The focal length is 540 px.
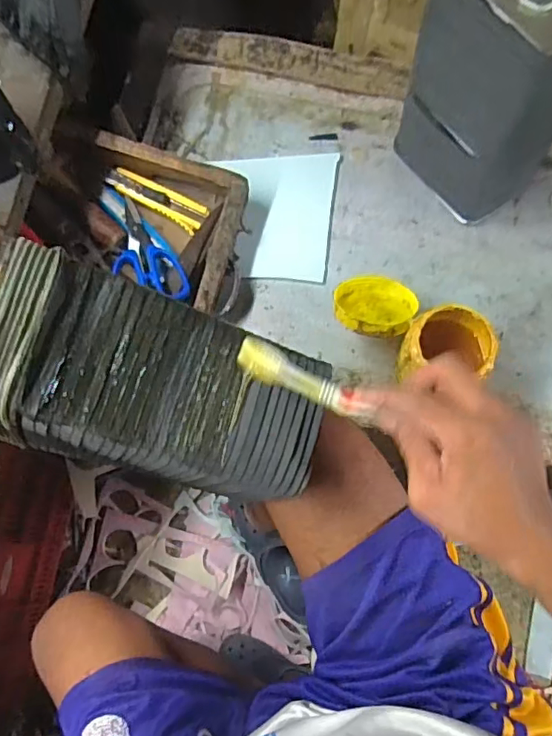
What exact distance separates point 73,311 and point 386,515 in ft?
0.94

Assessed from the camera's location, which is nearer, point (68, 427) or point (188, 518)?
point (68, 427)

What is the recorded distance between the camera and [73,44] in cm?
60.6

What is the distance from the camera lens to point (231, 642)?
91.4 cm

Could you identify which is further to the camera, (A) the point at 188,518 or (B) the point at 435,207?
(A) the point at 188,518

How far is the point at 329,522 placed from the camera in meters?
0.44

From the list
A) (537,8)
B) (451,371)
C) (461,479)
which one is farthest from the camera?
(537,8)

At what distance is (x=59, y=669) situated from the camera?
58.4 cm

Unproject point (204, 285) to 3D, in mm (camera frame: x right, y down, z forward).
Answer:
(-81, -88, 640)

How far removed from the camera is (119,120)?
0.80m

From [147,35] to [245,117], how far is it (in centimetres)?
18.9

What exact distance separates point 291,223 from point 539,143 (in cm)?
29.3

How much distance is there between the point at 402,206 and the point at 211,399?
0.48 metres

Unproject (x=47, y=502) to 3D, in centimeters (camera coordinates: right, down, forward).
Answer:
(-41.6, 25.2, 96.5)

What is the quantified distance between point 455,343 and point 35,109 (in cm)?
50.6

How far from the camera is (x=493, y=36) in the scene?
540 millimetres

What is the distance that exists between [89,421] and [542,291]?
0.58 metres

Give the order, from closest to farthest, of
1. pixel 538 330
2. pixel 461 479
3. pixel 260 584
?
1. pixel 461 479
2. pixel 538 330
3. pixel 260 584

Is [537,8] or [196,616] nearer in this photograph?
[537,8]

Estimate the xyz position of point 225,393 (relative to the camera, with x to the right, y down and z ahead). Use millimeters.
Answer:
(-34, 21, 372)

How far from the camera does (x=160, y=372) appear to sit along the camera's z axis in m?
0.36

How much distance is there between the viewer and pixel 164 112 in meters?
0.80

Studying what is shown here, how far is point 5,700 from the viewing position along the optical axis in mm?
889
